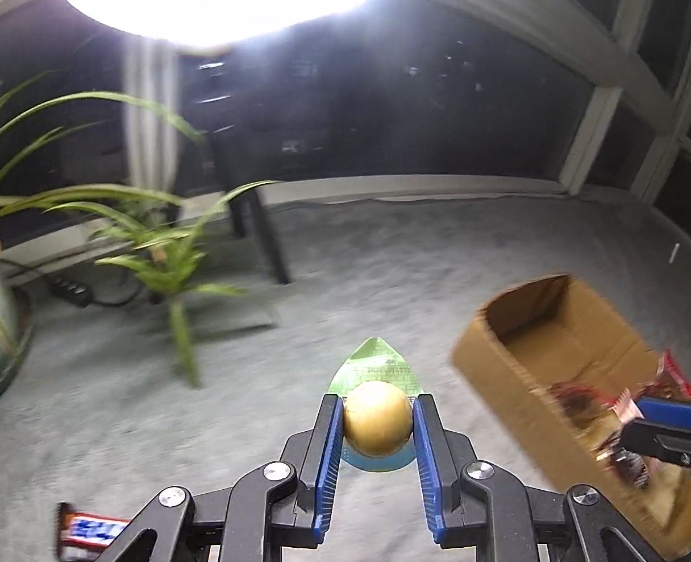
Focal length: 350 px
depth difference (the dark furniture leg at 266,237 farther than the round yellow snack at 377,424) - 19.3 centimeters
depth difference (the box at 549,334 farther than the green pointed wrapper at 377,363) - 18.2 centimeters
depth difference (the spot at 553,150 farther than the spot at 289,275) - 35.2 centimeters
depth difference (the spot at 275,254 farther than the spot at 330,362) - 4.4 centimeters
depth difference (the spot at 354,343 farther than the spot at 248,426) - 7.1 centimeters
the spot at 357,13 range from camera - 33.8 centimeters
